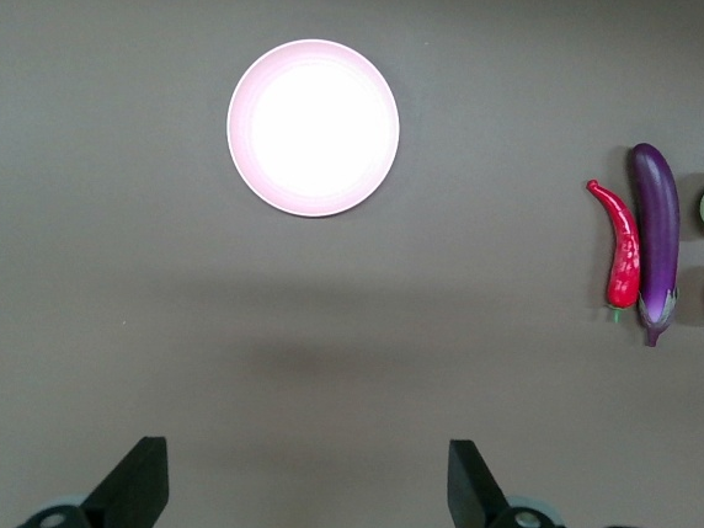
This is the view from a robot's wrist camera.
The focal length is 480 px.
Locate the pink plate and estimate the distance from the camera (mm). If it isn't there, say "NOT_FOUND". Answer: (313, 127), 562 mm
